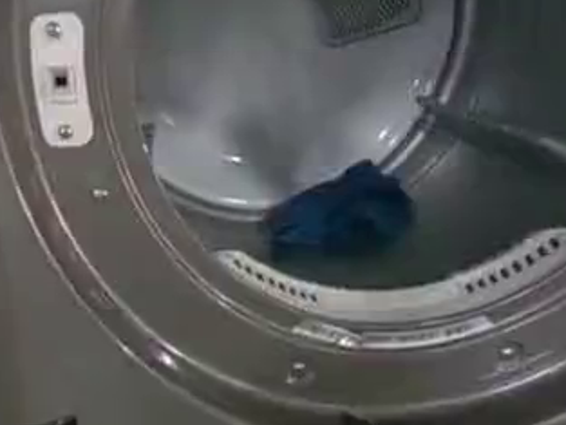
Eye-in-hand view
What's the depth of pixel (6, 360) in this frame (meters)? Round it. Approximately 0.04 meters
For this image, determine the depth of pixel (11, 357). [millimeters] Approximately 37 millimeters
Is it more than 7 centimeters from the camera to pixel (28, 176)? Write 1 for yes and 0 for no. 0
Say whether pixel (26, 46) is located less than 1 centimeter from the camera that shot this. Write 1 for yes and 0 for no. 0
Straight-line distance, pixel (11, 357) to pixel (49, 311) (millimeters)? Approximately 4 millimeters
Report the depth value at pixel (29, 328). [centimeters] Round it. Approximately 4 centimeters
